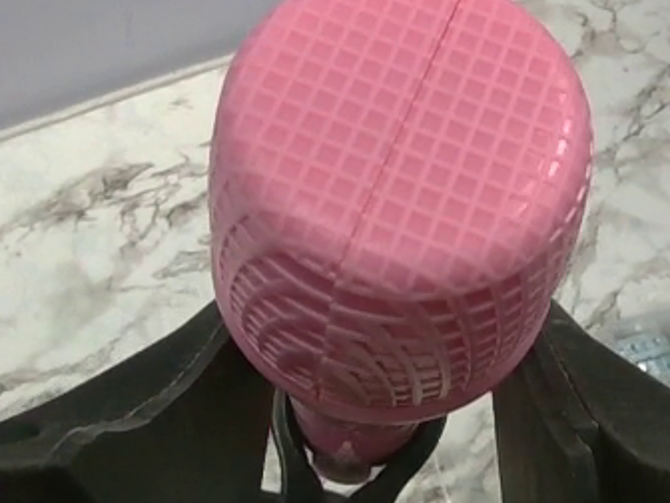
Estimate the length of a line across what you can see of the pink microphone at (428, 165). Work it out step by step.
Real span ~ 5.0 cm
Edge pixels: (222, 311), (571, 65)
Span in the image = sqrt((571 - 222)**2 + (311 - 65)**2) = 427 px
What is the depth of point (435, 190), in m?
0.078
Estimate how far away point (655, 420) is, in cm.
7.8
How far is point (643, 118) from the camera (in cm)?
73.8
